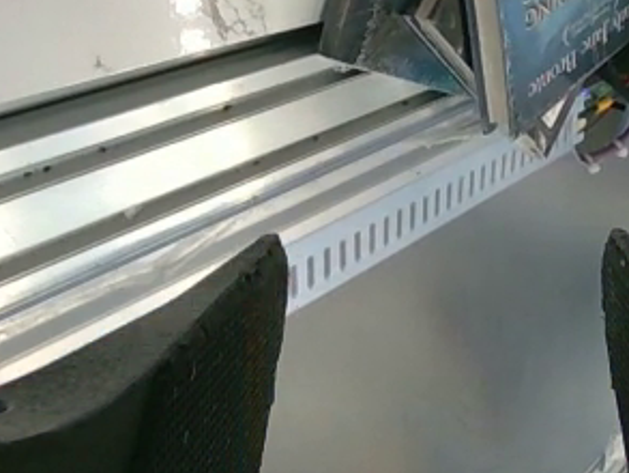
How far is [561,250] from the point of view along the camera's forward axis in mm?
618

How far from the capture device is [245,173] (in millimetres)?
373

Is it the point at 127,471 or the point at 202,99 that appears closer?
the point at 127,471

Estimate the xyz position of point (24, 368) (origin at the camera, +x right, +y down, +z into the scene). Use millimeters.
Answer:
(-103, 46, 331)

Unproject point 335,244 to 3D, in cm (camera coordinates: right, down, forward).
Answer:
(1.2, 0.3, 42.9)

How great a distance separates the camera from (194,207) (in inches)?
14.10

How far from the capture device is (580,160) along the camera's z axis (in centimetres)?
59.3

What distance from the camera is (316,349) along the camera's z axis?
1.470 ft

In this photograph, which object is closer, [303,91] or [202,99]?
[202,99]

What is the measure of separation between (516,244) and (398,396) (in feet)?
0.430

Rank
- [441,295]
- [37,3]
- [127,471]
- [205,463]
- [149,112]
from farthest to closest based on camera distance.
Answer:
[441,295] > [149,112] > [37,3] > [205,463] > [127,471]

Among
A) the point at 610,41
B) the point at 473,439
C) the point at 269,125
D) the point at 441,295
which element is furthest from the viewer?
the point at 473,439

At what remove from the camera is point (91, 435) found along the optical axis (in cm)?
7.5

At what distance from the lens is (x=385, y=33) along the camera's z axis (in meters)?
0.364

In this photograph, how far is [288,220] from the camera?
398 millimetres

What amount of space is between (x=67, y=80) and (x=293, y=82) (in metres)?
0.106

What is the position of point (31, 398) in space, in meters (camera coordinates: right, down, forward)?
(-0.026, 0.015, 0.086)

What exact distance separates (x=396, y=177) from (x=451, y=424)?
0.217 m

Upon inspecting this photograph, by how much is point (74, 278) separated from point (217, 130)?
0.079m

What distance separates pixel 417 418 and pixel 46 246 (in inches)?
11.79

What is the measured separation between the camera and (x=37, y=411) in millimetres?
80

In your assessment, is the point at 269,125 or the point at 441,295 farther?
the point at 441,295

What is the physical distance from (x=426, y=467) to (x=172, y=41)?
364 millimetres
